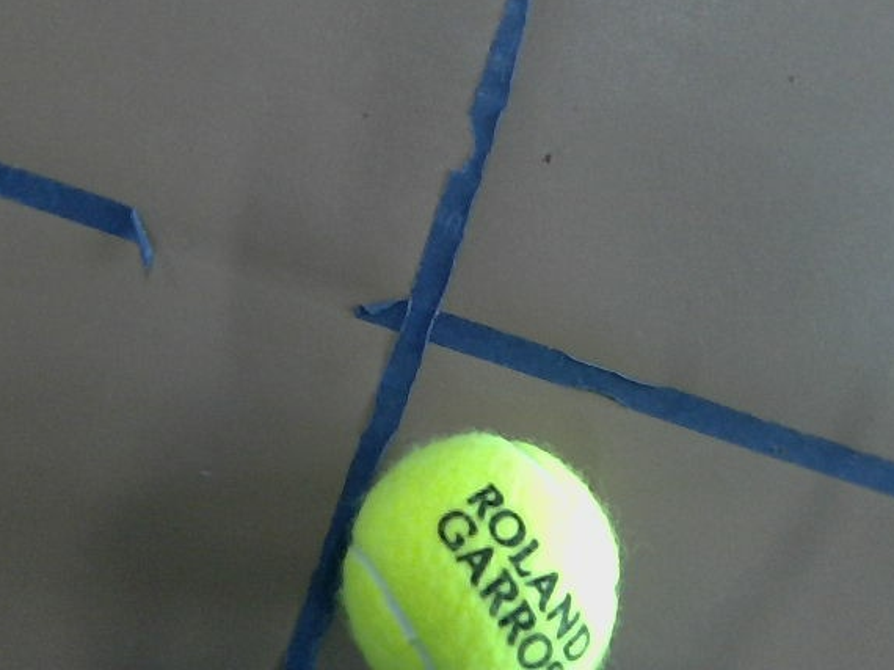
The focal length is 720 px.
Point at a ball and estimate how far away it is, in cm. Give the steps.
Position in the image: (482, 564)
Opposite edges: (348, 551), (617, 551)
Size in pixels = 617 − 348 = 269 px
Physical size ≈ 6.7 cm
Depth = focal length × physical size / size in pixels = 720 × 6.7 / 269 = 17.9 cm
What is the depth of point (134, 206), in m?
0.22
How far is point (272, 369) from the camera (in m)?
0.23
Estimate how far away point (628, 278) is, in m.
0.22
